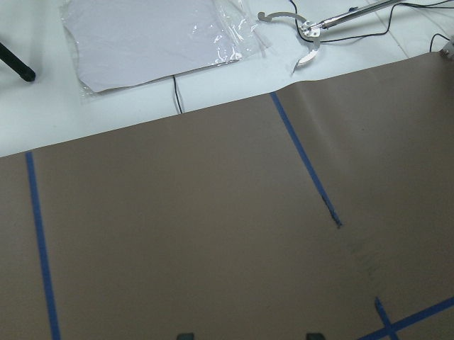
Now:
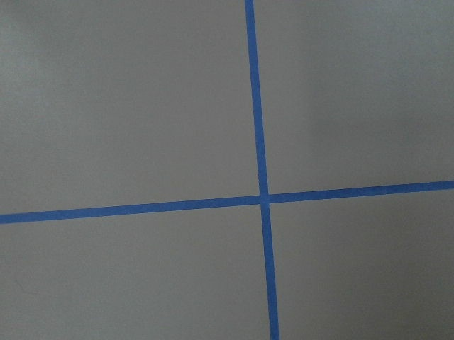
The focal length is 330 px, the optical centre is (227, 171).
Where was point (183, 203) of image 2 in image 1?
out of view
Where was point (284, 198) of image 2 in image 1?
out of view
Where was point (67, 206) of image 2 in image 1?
out of view
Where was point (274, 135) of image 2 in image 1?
out of view
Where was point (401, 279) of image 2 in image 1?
out of view
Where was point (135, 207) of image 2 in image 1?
out of view
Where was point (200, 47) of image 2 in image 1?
[1, 315]
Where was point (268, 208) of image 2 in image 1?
out of view
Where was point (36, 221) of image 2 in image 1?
out of view
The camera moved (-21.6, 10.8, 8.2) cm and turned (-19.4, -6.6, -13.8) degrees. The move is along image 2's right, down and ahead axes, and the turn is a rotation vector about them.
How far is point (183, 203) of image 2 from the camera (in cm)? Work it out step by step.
In image 1: out of view, so can't triangulate
Depth ~ 37.0 cm
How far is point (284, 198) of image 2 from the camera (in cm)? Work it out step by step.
In image 1: out of view, so can't triangulate
Depth ~ 37.2 cm
